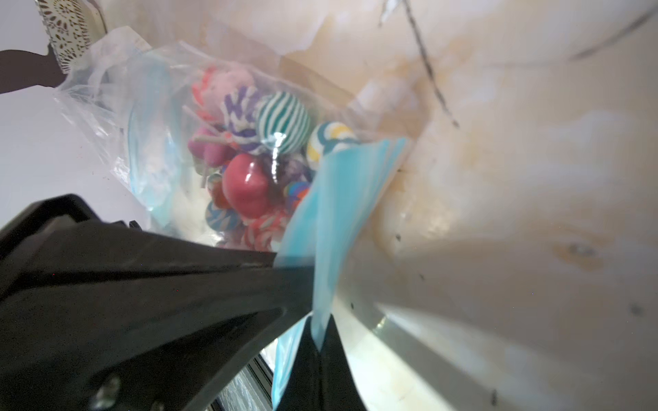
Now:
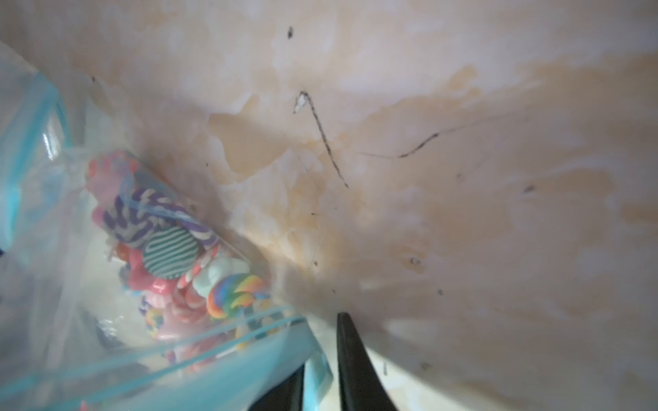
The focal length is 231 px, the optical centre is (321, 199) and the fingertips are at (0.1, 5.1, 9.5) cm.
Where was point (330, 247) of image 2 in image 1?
[421, 217]
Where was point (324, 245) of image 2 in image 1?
[412, 213]
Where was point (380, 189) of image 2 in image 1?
[521, 124]
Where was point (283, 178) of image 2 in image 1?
[360, 126]
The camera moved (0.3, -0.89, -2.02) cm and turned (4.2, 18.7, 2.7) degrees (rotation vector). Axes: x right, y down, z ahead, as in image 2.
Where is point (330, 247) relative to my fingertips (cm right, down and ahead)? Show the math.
Match in image 1: (421, 217)
Lens distortion: small, but non-square pixels can throw off triangulation
Depth ≈ 9.5 cm
Right of the camera = (x - centre x) * depth / focal length = (330 - 321) * 9.5 / 231 = 0.4 cm
Down from the camera = (y - centre y) * depth / focal length = (247 - 199) * 9.5 / 231 = 2.0 cm
From the fingertips = (right, down, depth) - fingertips = (0.4, 2.0, 9.5) - (0.1, 5.1, 9.5) = (0.3, -3.1, 0.0) cm
Between the fingers? no
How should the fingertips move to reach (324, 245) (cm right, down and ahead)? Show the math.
Match in image 1: (412, 213)
Lens distortion: small, but non-square pixels can throw off triangulation
Depth ≈ 9.6 cm
Right of the camera = (x - centre x) * depth / focal length = (324 - 321) * 9.6 / 231 = 0.1 cm
Down from the camera = (y - centre y) * depth / focal length = (245 - 199) * 9.6 / 231 = 1.9 cm
From the fingertips = (right, down, depth) - fingertips = (0.1, 1.9, 9.6) - (0.1, 5.1, 9.5) = (0.0, -3.2, 0.1) cm
Between the fingers? no
